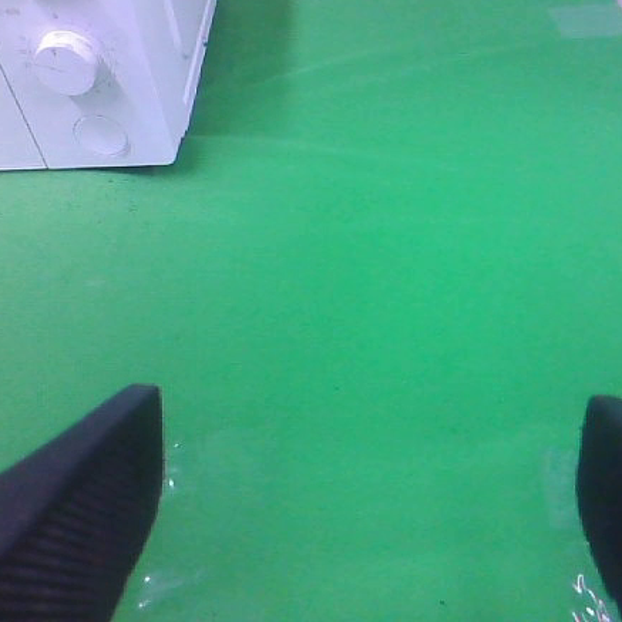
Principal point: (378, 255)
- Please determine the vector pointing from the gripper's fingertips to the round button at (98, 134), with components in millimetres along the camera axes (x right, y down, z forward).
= [-193, -114, 371]
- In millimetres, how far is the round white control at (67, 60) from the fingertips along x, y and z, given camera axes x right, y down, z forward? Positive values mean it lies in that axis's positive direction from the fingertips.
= [-187, -148, 311]
